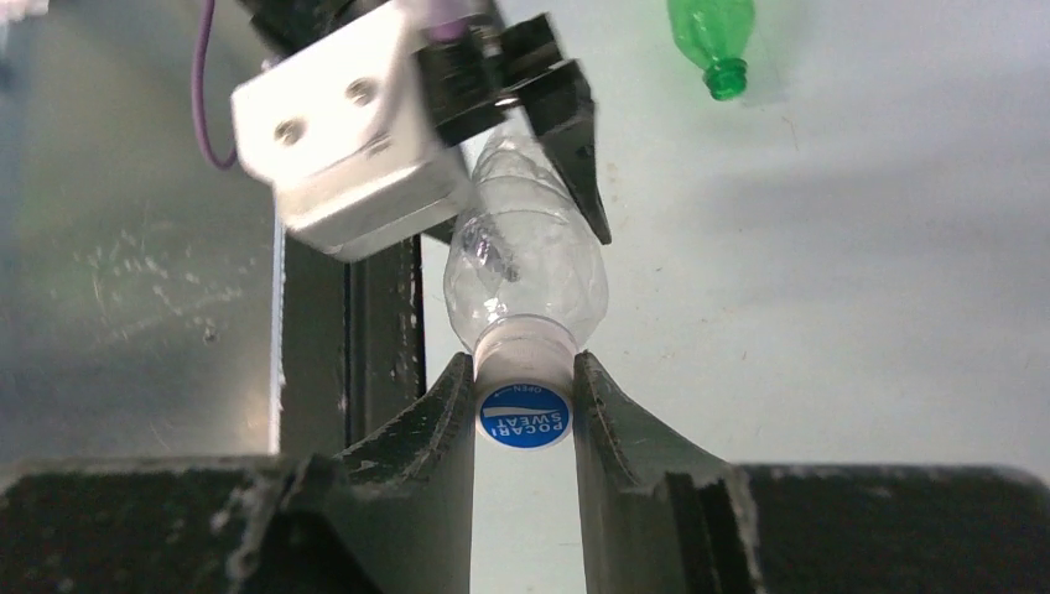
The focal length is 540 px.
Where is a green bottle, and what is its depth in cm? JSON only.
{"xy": [712, 24], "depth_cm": 39.2}
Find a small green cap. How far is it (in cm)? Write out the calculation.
Location: (727, 73)
Edge pixels: (705, 79), (746, 79)
Span in the image = 746 - 705 = 41 px
Actual span ≈ 3.0 cm
Depth = focal length · actual span / span in the image = 540 · 3.0 / 41 = 39.5 cm
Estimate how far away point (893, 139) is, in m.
0.403
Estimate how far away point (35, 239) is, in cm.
51.6
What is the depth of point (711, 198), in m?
0.417
